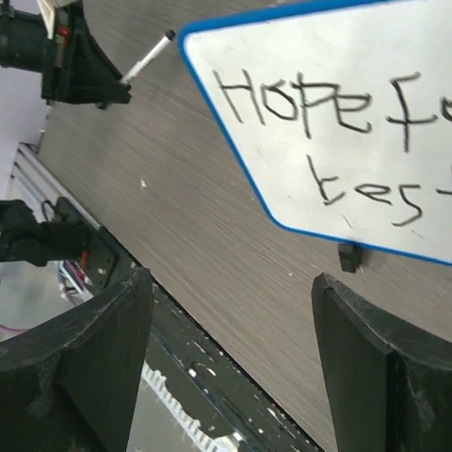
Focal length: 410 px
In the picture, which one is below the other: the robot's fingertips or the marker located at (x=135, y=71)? The robot's fingertips appear below the marker located at (x=135, y=71) in the picture.
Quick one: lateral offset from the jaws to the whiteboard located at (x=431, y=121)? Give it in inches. 4.2 inches right.
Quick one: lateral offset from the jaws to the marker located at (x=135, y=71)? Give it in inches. 4.7 inches left.
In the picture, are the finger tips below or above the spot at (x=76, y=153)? In the picture, the finger tips are below the spot at (x=76, y=153).
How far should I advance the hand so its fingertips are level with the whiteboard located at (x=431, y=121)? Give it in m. Approximately 0.104 metres.
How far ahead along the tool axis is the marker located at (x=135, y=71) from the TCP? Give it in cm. Looks like 37.6 centimetres.
